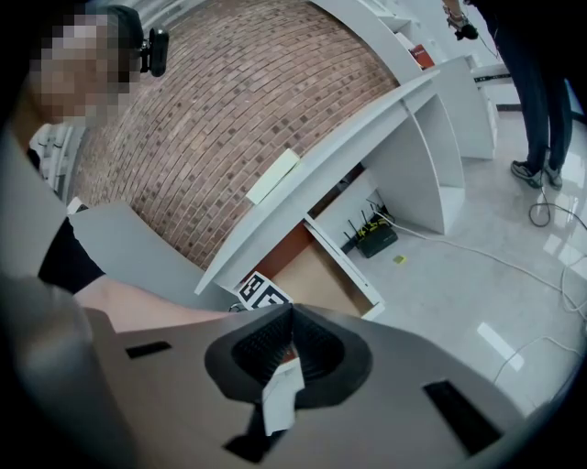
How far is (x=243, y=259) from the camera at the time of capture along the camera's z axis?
33.1 centimetres

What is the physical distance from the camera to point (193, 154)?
0.63m

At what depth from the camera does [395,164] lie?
21.55 inches

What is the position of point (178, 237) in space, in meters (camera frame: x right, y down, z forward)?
(-0.803, 0.018, 0.774)

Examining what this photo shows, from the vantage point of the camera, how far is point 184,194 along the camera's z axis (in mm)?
696

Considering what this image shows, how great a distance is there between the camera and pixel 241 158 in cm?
70.7

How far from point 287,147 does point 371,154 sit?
0.48 metres

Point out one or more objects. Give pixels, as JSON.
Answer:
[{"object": "small white tag", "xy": [280, 395]}]

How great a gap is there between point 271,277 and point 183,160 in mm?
841

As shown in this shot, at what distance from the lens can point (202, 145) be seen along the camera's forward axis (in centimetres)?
62.3

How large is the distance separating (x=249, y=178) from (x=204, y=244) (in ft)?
1.75

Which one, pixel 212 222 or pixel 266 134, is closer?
pixel 266 134

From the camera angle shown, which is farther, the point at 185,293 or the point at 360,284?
the point at 185,293

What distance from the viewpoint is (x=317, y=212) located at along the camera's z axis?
0.89 metres

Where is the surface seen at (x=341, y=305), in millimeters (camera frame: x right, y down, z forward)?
(124, 192, 342)

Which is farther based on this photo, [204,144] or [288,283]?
[204,144]

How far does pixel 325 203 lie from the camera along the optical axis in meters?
0.88

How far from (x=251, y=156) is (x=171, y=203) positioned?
59.9 cm
